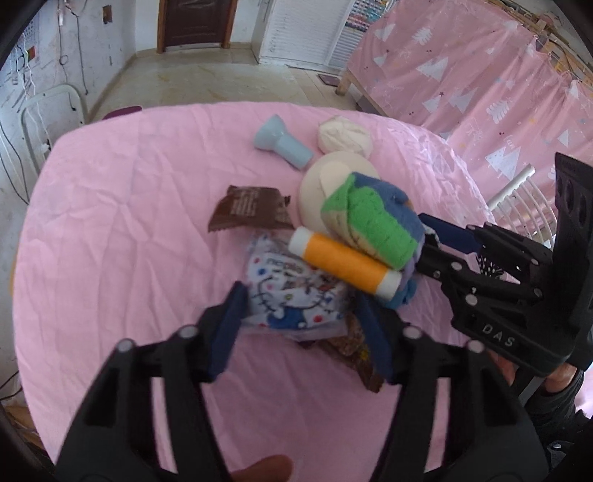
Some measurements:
The camera sees the spot at pixel (286, 62) at a depth of 75.1 inches.
The camera sees the spot at pixel (133, 147) at a depth of 5.8 inches.
The camera sees the spot at pixel (253, 230) at a depth of 5.8 inches.
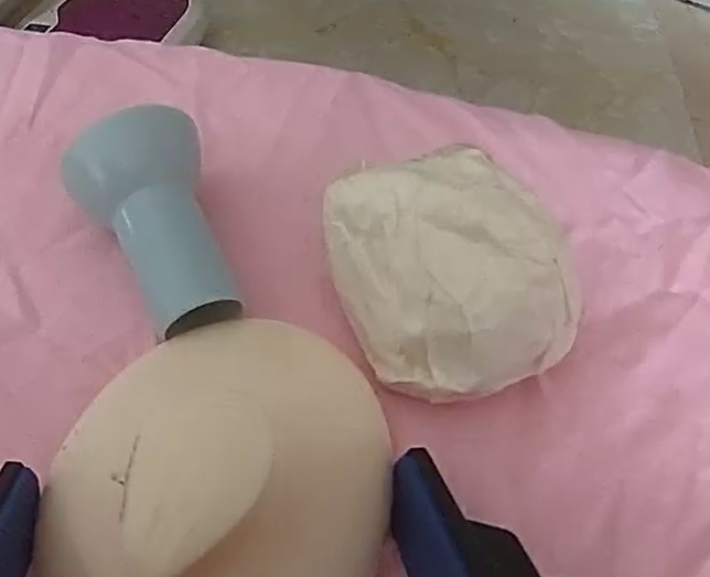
The camera sees the spot at pixel (399, 382) at a depth of 5.1 inches.
The camera sees the spot at pixel (121, 269) at a depth of 5.8 inches.
The camera sees the spot at pixel (692, 184) at a depth of 7.2 inches.
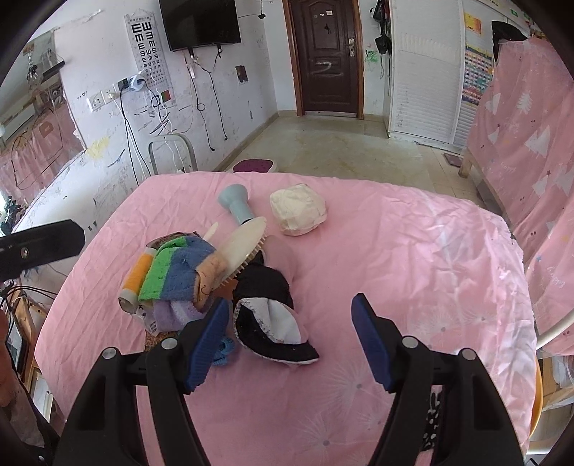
The camera sees the spot at pixel (420, 79) at a depth of 54.6 inches.
The camera sees the spot at pixel (287, 133) at a depth of 87.2 inches.
The camera sees the spot at pixel (157, 304) at a depth of 4.5 inches.
